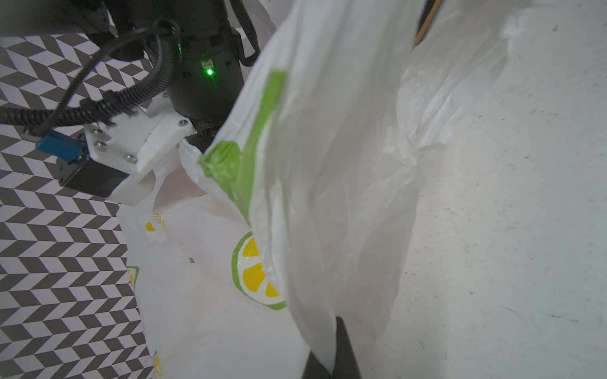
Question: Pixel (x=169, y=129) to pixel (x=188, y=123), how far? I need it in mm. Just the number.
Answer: 15

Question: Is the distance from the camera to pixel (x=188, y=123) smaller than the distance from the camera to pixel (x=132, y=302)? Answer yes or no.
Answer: yes

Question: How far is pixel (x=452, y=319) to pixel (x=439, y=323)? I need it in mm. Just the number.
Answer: 9

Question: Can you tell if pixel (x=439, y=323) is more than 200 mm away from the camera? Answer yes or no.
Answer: no

